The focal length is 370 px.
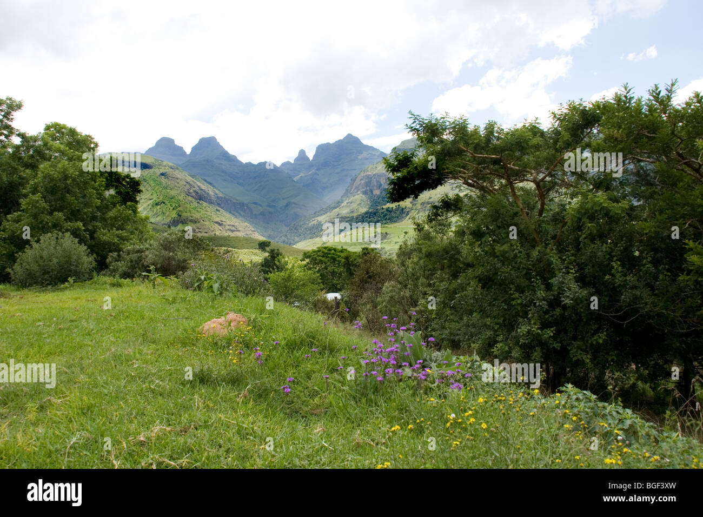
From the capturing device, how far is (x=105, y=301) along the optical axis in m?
9.11

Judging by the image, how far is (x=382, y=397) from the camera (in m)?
4.03

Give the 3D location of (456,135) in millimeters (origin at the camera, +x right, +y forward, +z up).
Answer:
(3516, 12391, 4134)

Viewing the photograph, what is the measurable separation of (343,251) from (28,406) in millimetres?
57144

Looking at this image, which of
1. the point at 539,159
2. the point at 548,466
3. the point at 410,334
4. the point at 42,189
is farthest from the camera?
the point at 42,189

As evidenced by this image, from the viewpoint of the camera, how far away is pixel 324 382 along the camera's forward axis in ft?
14.7

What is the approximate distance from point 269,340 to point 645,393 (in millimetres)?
12370

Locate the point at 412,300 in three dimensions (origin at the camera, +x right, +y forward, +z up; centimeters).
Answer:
(367, 2223, -253)

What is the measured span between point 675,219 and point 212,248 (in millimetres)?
18431

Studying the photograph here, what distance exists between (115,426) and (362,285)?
27.8m

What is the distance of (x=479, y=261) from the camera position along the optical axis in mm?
12242

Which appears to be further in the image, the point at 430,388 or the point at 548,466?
the point at 430,388

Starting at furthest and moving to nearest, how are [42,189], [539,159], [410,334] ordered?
[42,189]
[539,159]
[410,334]

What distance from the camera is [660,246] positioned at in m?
9.55

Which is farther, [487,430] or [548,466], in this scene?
[487,430]

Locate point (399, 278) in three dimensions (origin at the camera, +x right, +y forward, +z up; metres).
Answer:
(3.18, 24.20, -1.33)

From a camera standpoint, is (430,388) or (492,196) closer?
(430,388)

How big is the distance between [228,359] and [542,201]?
1178 centimetres

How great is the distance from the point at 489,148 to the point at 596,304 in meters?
5.70

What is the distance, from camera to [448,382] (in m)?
4.18

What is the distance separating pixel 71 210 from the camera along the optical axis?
1984 centimetres

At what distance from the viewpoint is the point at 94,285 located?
12805 mm

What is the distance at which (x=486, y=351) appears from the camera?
12.4m
